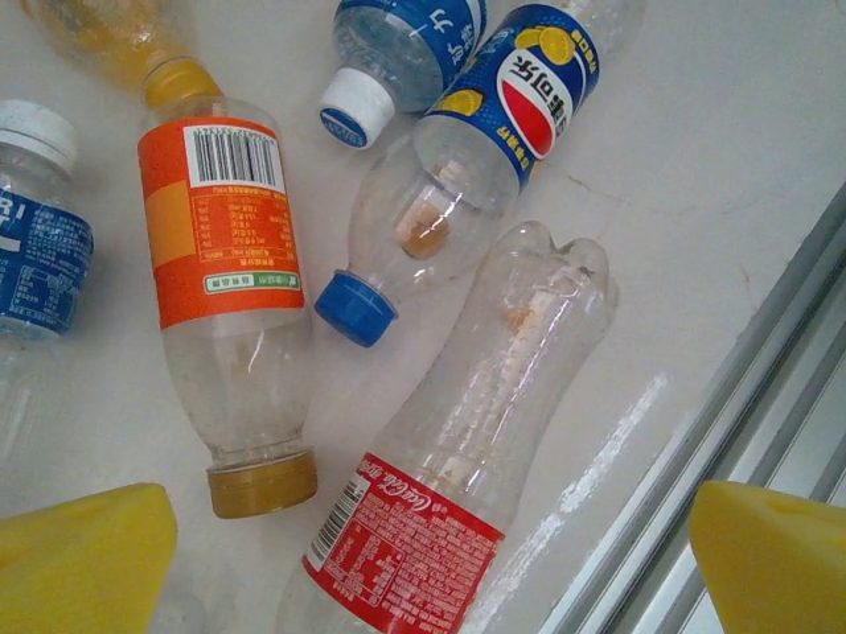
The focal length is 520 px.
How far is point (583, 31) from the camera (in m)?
0.234
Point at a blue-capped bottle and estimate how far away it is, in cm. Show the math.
Location: (432, 204)
Endpoints: (424, 116), (523, 188)
Size in pixels = sqrt((523 - 424)**2 + (188 - 116)**2) = 122 px
True size ~ 5.2 cm
Depth = focal length * true size / size in pixels = 520 * 5.2 / 122 = 22.2 cm
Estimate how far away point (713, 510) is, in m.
0.087
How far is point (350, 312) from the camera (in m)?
0.202
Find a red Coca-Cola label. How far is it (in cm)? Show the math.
Location: (401, 555)
Endpoints: (330, 514), (470, 599)
Size in pixels = sqrt((470 - 330)**2 + (599 - 514)**2) = 164 px
True size ~ 5.6 cm
Depth = focal length * true size / size in pixels = 520 * 5.6 / 164 = 17.8 cm
